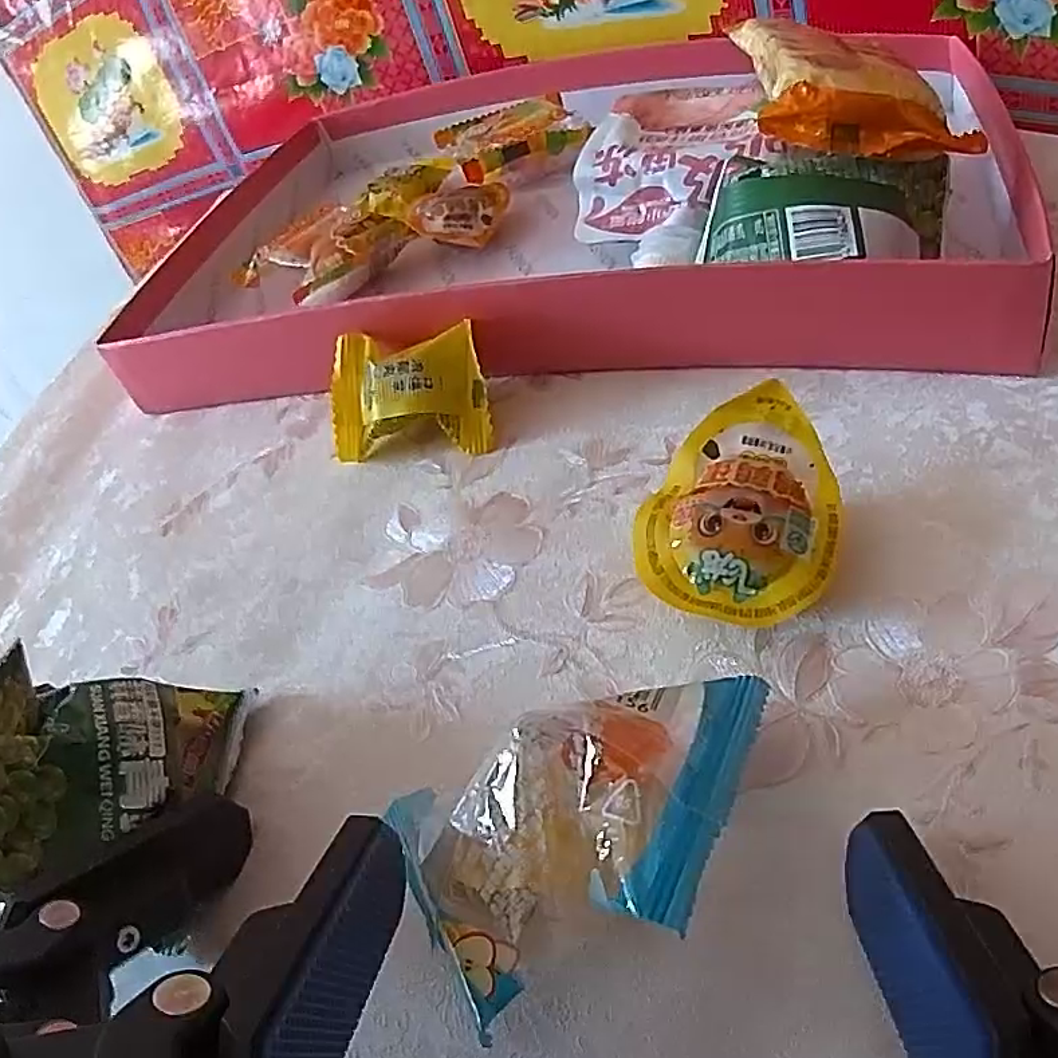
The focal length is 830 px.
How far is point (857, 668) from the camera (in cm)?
14.0
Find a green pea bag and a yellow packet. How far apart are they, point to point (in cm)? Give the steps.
Green pea bag: pixel (70, 769), depth ≈ 12.2 cm
Yellow packet: pixel (740, 533), depth ≈ 13.9 cm
Gap in the image plane ≈ 12.7 cm
Depth gap = 13.9 − 12.2 = 1.7 cm
Straight-line distance = √(gap in the image plane² + depth gap²) = √(12.7² + 1.7²) = 12.8 cm
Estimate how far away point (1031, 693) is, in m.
0.130
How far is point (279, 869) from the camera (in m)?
0.139
